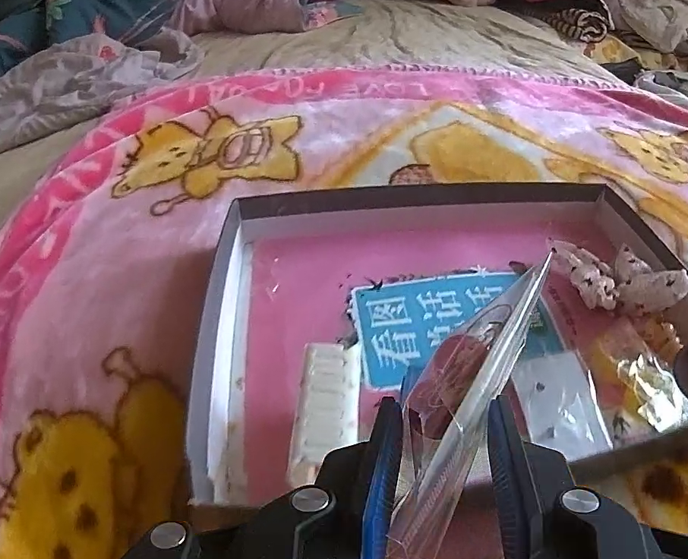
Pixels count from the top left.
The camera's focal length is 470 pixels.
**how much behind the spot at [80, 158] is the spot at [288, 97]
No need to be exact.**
0.12 m.

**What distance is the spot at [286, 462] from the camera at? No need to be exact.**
0.21 m.

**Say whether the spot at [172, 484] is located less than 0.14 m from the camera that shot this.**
No.

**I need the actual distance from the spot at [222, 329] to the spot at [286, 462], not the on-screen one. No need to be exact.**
0.09 m.

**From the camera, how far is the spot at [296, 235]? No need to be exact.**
0.34 m.

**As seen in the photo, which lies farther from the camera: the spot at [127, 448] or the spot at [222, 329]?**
The spot at [222, 329].

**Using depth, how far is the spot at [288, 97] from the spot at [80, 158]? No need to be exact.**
0.28 m.

